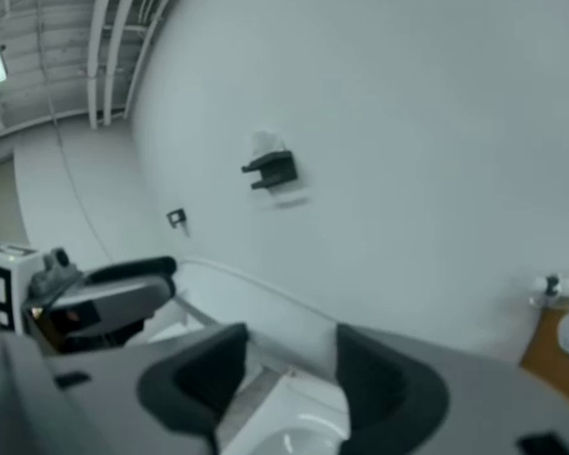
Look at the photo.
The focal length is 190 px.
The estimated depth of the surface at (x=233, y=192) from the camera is 88.9 cm.
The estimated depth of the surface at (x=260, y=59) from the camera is 54.8 cm.
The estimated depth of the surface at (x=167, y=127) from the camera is 119.0 cm.
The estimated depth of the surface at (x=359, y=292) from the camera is 61.5 cm.
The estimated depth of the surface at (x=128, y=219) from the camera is 197.1 cm.
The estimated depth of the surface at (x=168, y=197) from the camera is 157.8 cm.
